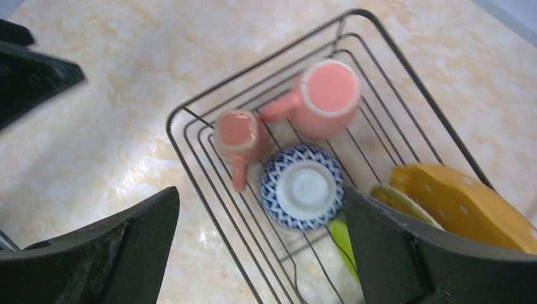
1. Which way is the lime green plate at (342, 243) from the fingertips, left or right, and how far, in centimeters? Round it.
9cm to the right.
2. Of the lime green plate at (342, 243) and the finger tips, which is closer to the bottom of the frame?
The lime green plate at (342, 243).
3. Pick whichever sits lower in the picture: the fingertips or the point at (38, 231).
The point at (38, 231).
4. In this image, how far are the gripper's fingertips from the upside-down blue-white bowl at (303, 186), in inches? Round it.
7in.
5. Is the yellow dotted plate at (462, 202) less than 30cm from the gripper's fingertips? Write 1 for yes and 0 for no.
1
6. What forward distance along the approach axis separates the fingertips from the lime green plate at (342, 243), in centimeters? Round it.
5cm.
